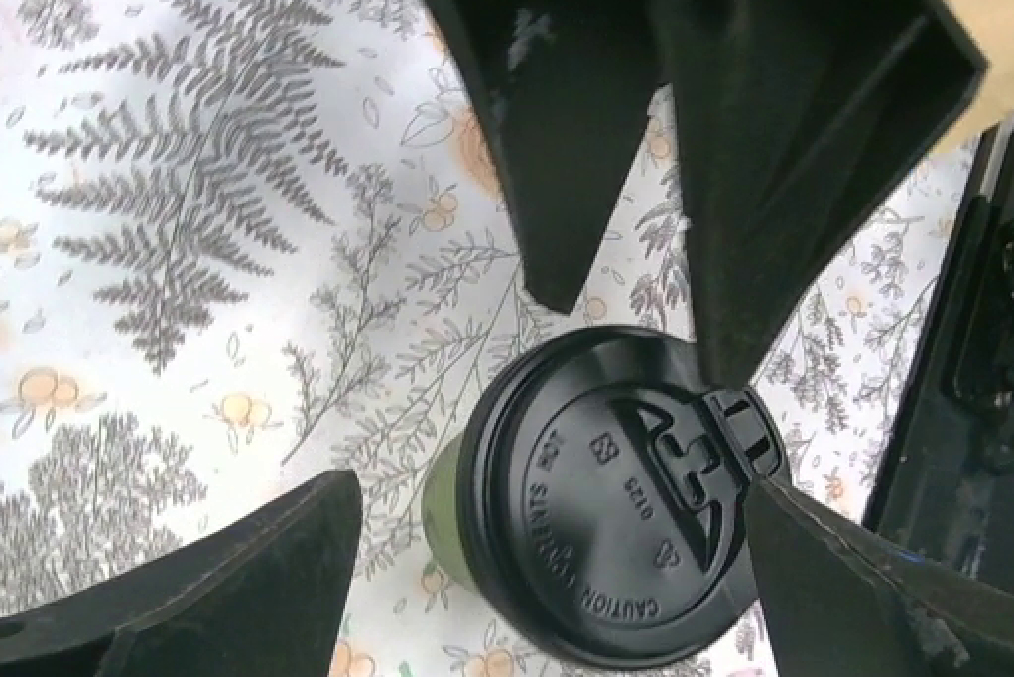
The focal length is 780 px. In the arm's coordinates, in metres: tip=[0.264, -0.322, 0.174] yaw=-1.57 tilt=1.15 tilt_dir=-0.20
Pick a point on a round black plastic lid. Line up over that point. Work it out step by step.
Round black plastic lid: at (608, 469)
Going straight down, the gripper lands at: (496, 507)
Gap right in the picture ≈ 0.027 m
Gap up in the picture ≈ 0.010 m
Picture right, in the arm's axes = (cos(yaw), sin(yaw)) = (cos(-1.57), sin(-1.57)) = (0.001, -1.000)
Picture up, in the arm's axes = (-sin(yaw), cos(yaw)) = (1.000, 0.001)
Move = gap right * picture right + gap up * picture up = 0.027 * (0.001, -1.000) + 0.010 * (1.000, 0.001) = (0.010, -0.027) m
Target = tip + move = (0.264, -0.322) + (0.010, -0.027) = (0.274, -0.349) m
Length of the move = sqrt(0.010^2 + (-0.027)^2) = 0.029 m
Lined up before the move (within 0.02 m)? 0.029 >= 0.02, so no
